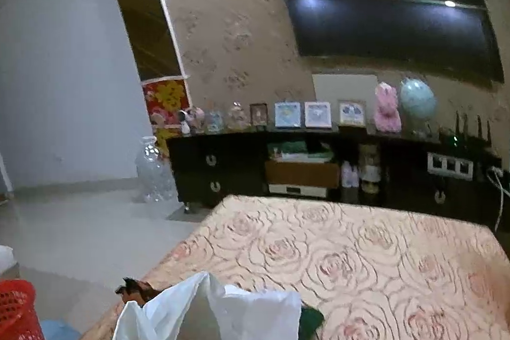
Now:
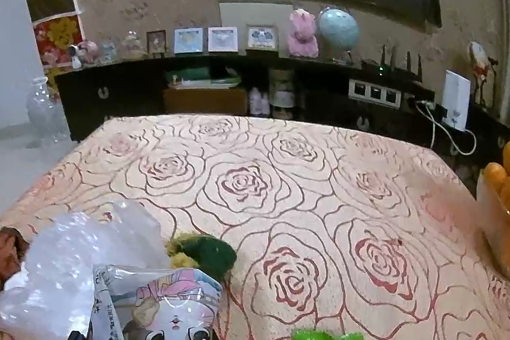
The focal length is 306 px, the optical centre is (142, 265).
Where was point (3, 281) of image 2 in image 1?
hidden
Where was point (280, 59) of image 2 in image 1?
[368, 136]
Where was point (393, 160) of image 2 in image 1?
[452, 242]
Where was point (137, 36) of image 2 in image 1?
[241, 108]
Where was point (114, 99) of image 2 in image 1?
[220, 166]
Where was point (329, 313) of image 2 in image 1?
out of view
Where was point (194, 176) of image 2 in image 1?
[300, 259]
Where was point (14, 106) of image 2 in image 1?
[122, 161]
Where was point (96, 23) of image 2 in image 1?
[201, 88]
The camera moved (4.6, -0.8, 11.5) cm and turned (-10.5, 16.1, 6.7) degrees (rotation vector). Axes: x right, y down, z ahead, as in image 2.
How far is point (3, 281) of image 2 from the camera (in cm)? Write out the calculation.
In image 1: hidden, so can't triangulate
Depth ~ 21.7 cm
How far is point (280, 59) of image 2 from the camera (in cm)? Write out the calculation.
In image 1: (368, 136)
Lens distortion: too large to triangulate
Depth ~ 88.1 cm
